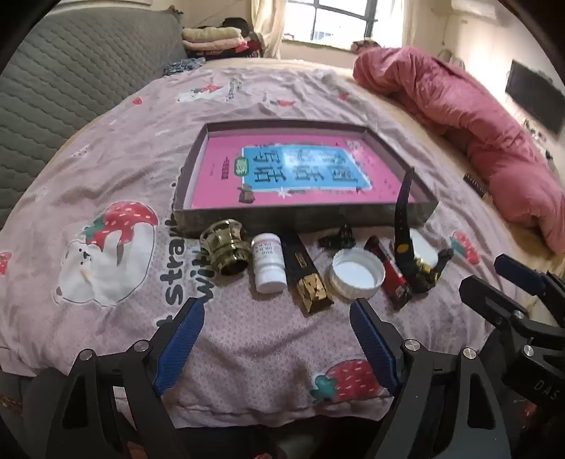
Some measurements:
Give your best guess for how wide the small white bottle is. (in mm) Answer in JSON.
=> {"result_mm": 25}
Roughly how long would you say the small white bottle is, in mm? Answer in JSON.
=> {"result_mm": 51}
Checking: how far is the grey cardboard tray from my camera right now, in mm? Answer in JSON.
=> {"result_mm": 209}
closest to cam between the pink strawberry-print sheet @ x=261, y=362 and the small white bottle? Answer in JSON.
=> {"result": "pink strawberry-print sheet"}
